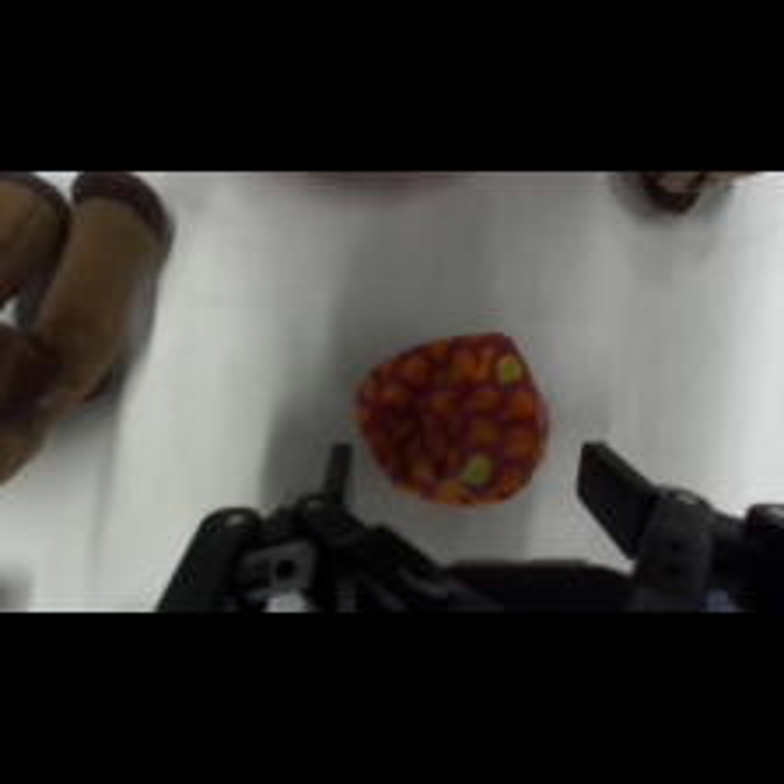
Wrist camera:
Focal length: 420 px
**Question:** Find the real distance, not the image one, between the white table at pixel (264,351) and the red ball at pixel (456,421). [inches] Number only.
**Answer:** 3.7

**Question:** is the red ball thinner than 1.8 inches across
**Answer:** Nope

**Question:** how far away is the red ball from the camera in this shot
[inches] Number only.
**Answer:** 5.9

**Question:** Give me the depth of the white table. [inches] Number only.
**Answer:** 7.5

